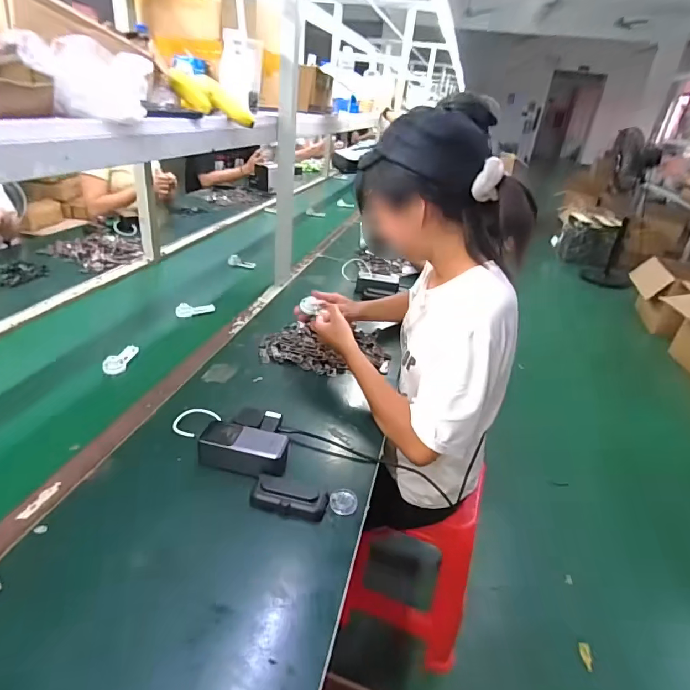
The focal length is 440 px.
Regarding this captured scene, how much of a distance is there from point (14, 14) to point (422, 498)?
0.970m

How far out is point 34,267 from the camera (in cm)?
117.6

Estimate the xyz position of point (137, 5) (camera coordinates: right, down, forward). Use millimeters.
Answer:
(-522, -852, 1101)

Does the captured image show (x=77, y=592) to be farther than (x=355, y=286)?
No

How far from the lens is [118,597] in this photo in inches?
19.11

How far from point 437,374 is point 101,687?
22.86 inches

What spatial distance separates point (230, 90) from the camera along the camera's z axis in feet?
3.119

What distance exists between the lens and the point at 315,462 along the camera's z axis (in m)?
0.690

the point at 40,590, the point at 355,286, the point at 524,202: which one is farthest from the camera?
the point at 355,286

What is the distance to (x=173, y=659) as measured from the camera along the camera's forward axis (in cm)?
44.1

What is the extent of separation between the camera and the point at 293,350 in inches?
37.59

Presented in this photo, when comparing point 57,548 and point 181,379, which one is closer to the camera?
point 57,548

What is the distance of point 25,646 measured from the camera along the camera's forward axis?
44.0 cm

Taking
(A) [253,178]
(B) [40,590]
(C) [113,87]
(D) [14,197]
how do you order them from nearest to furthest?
(B) [40,590] → (C) [113,87] → (D) [14,197] → (A) [253,178]

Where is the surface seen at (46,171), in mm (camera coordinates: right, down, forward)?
(-356, -207, 523)

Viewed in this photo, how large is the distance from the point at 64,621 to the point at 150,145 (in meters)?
0.646

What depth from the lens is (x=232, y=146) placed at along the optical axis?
3.043 ft

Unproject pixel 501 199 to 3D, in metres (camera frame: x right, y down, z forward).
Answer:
(0.251, -0.232, 0.702)

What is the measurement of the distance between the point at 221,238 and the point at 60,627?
4.468 ft

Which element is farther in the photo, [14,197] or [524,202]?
[14,197]

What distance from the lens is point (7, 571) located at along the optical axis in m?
0.502

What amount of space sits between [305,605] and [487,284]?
53.7 centimetres

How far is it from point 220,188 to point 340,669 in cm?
204.4
